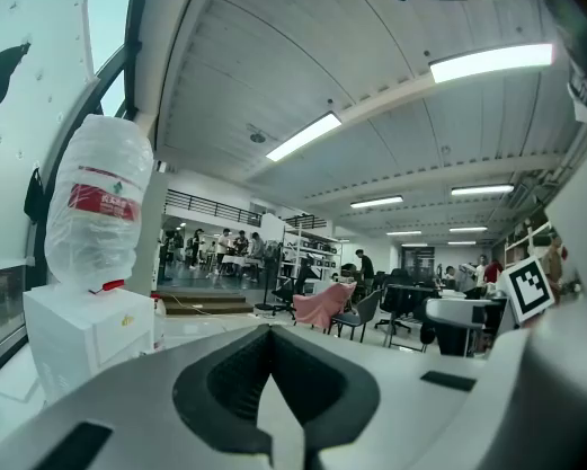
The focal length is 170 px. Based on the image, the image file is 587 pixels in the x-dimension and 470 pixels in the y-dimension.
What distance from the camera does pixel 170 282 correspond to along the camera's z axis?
2.96m

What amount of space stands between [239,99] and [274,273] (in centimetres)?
357.6

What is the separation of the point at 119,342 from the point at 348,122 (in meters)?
2.52

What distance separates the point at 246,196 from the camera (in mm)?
4998

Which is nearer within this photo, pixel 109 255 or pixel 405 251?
pixel 109 255

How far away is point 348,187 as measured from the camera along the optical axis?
12.757 ft

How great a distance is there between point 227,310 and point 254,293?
3.869 feet

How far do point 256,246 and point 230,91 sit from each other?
3.75 metres

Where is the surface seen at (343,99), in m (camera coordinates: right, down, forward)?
(0.615, -1.555, 1.689)

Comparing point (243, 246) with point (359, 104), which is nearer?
point (359, 104)

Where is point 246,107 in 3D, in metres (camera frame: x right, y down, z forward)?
(-0.565, -1.688, 1.892)

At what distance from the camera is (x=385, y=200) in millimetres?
3402

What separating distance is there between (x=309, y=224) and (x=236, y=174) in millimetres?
2613

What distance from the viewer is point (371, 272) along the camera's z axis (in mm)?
4479

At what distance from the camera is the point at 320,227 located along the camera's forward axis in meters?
5.07

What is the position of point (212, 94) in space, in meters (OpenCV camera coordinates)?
(-0.934, -1.782, 1.626)

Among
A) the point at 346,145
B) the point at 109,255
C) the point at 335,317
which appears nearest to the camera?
the point at 109,255

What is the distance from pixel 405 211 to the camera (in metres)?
4.44

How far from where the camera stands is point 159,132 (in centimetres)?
196.1

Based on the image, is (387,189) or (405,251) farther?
(405,251)

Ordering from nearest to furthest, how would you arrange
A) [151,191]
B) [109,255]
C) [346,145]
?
[109,255]
[151,191]
[346,145]

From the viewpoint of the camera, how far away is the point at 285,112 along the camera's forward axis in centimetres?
196.6

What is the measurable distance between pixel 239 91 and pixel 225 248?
3.78 meters
